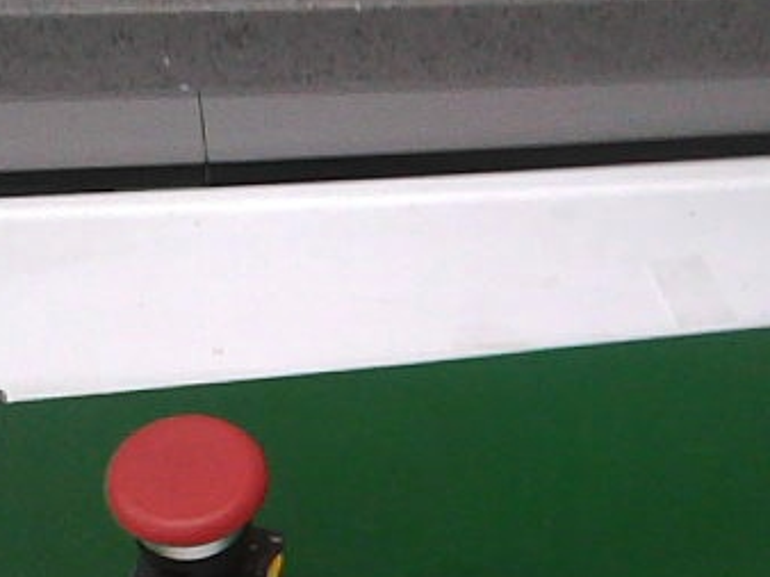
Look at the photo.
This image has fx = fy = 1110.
[request] Would the red button located at (190, 475) go between two walls 6.6 centimetres apart?
[reply] yep
[request] Judging from the image, how far is the red button located at (190, 475) from the green conveyor belt located at (691, 527)? I need it in cm. Round it. Leave out the unit.
[reply] 17
